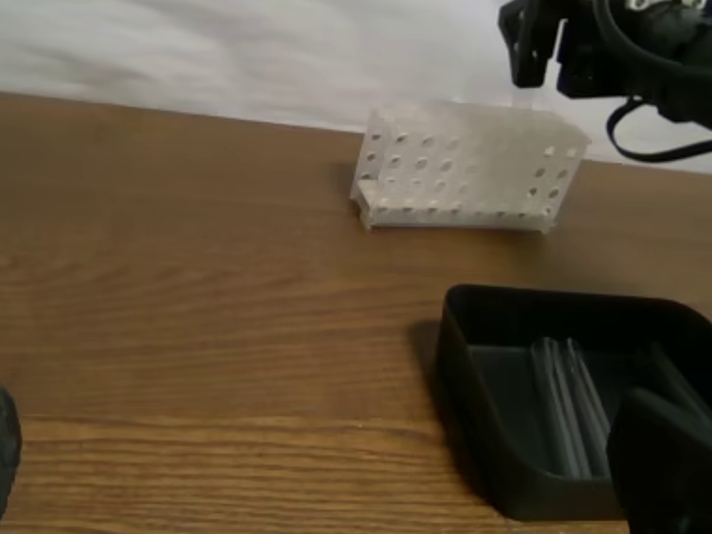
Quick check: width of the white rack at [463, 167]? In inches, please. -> 4.1 inches
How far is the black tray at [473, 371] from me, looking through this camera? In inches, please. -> 12.7 inches
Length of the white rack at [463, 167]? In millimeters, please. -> 187 millimeters
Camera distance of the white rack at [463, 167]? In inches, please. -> 19.5 inches
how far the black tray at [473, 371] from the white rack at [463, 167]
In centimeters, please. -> 21.2 centimeters
